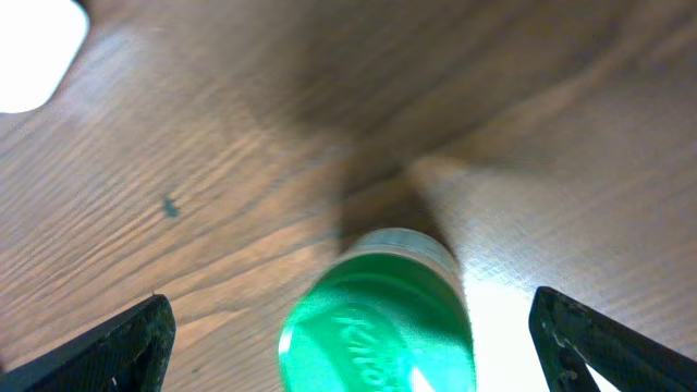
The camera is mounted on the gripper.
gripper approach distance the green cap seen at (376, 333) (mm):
6
